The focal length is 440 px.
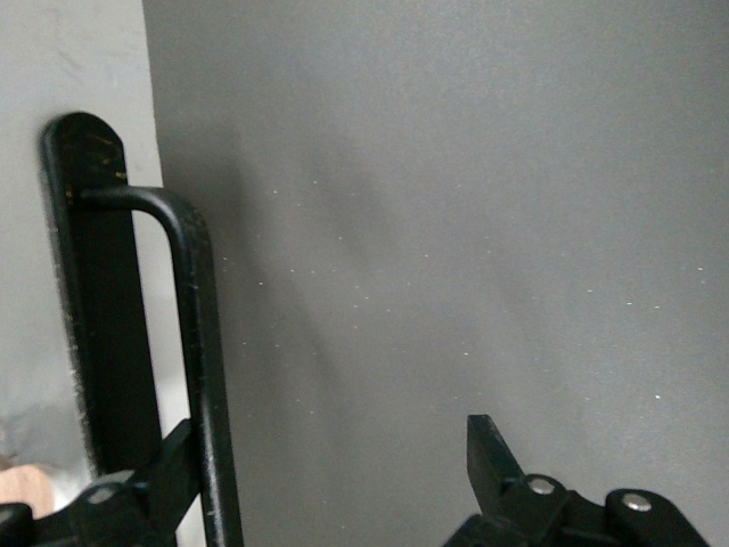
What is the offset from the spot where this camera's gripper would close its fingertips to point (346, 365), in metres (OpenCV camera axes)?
(-0.004, -0.005, 0.129)

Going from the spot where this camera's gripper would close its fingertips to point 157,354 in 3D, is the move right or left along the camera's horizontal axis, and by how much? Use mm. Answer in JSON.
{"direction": "left", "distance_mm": 69}

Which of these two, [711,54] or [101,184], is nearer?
[101,184]

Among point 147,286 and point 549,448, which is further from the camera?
point 549,448

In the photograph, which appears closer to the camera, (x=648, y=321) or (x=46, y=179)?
(x=46, y=179)

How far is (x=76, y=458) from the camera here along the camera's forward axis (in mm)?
140

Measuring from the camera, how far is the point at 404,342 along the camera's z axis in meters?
0.285

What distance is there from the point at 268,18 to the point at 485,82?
0.135m

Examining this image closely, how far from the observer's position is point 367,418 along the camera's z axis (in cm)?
29.8

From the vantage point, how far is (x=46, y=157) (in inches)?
5.21

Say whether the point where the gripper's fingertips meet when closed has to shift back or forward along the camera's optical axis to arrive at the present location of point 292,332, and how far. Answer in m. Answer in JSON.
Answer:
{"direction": "forward", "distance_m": 0.131}

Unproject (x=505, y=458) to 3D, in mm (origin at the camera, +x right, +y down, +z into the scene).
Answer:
(38, 50, 121)

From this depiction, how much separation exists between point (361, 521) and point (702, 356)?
0.802ft

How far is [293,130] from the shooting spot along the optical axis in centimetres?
27.2

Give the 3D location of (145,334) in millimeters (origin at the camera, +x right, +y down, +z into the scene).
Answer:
(-81, 20, 159)

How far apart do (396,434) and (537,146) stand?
20.2 cm

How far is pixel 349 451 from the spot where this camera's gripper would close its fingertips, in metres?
0.151

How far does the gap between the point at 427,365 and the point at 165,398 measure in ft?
0.540

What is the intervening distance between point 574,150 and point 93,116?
0.235m

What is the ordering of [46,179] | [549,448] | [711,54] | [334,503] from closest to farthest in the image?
1. [46,179]
2. [711,54]
3. [549,448]
4. [334,503]

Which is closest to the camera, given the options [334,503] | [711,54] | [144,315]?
[144,315]

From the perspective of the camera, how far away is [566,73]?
24.4 centimetres

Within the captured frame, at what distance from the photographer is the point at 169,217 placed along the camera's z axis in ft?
0.406

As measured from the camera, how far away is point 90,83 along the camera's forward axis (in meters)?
0.147

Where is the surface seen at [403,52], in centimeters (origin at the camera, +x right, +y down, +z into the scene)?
(2.1, -13.1, 25.4)

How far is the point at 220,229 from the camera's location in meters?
0.290
